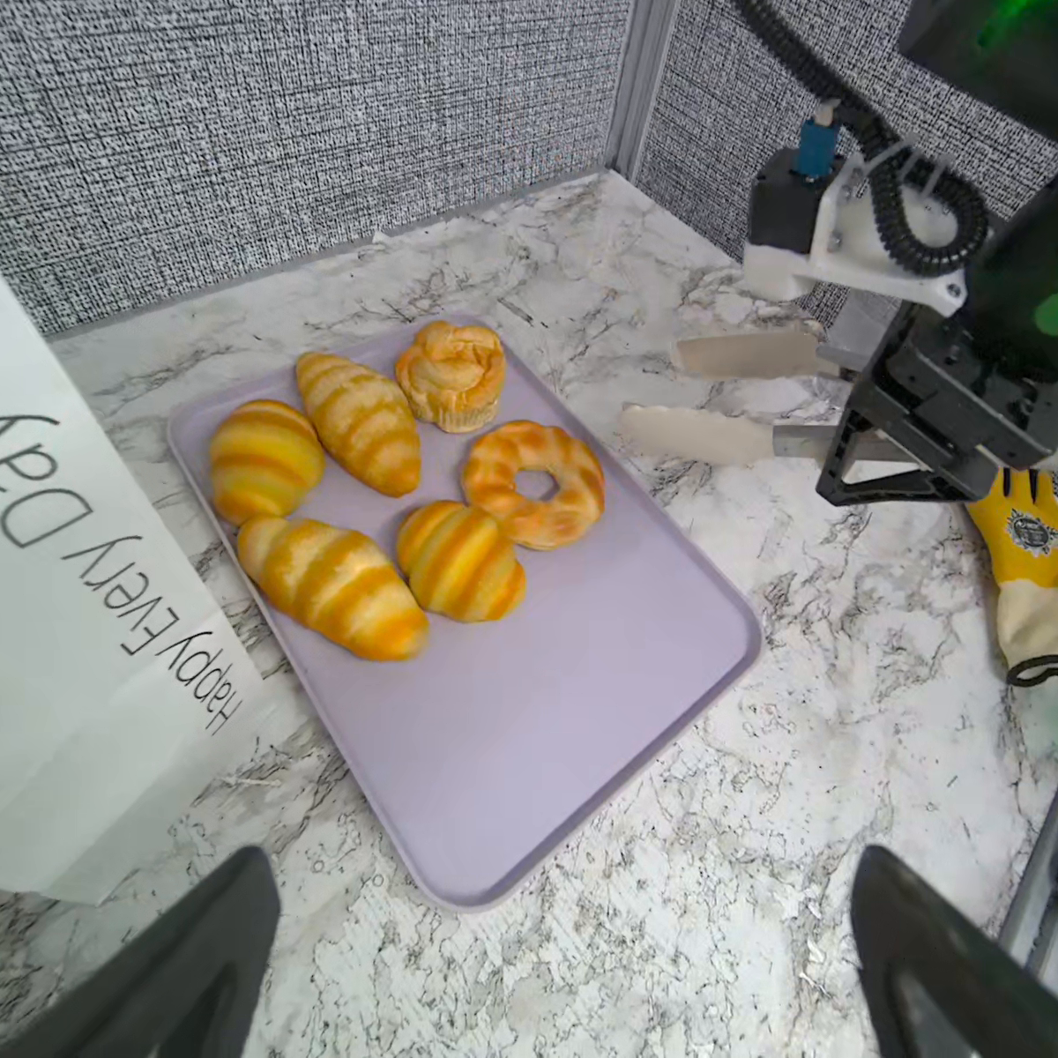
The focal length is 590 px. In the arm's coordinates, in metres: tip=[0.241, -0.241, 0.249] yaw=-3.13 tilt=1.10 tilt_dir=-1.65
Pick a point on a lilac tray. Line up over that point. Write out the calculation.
Lilac tray: at (494, 736)
Where the gripper would land: (462, 965)
Gap right in the picture ~ 0.009 m
Gap up in the picture ~ 0.105 m
Picture right, in the arm's axes = (cos(yaw), sin(yaw)) = (cos(-3.13), sin(-3.13)) = (-1.000, -0.012)
Picture up, in the arm's axes = (-sin(yaw), cos(yaw)) = (0.012, -1.000)
Move = gap right * picture right + gap up * picture up = 0.009 * (-1.000, -0.012) + 0.105 * (0.012, -1.000) = (-0.008, -0.105) m
Target = tip + move = (0.241, -0.241) + (-0.008, -0.105) = (0.233, -0.346) m
Length of the move = sqrt((-0.008)**2 + (-0.105)**2) = 0.105 m
Lined up to begin with (within 0.02 m)? 0.105 >= 0.02, so no
